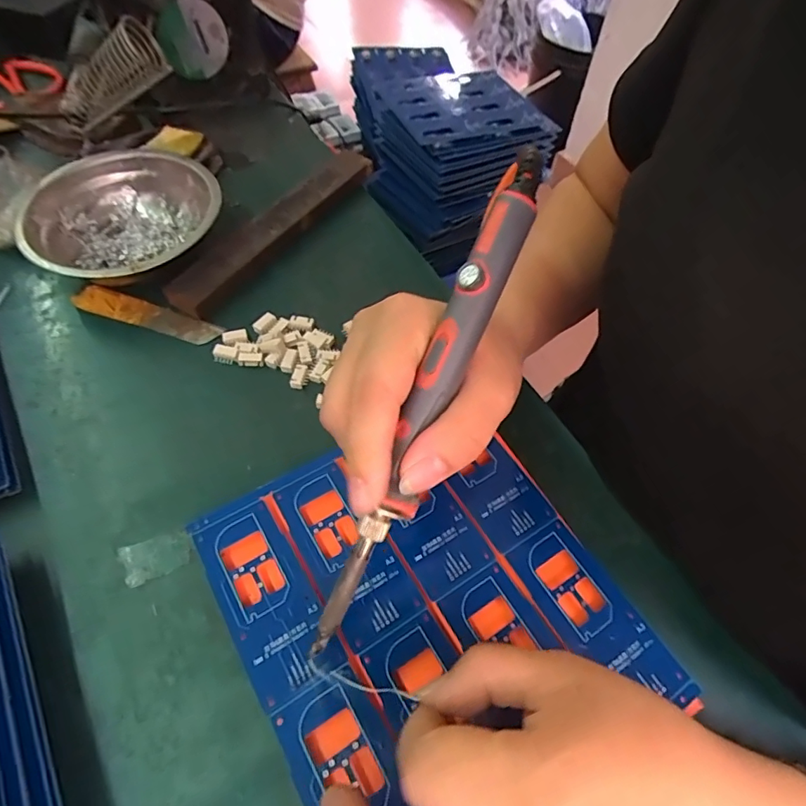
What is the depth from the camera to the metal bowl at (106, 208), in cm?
34.3
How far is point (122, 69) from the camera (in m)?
0.347
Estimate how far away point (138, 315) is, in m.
0.331
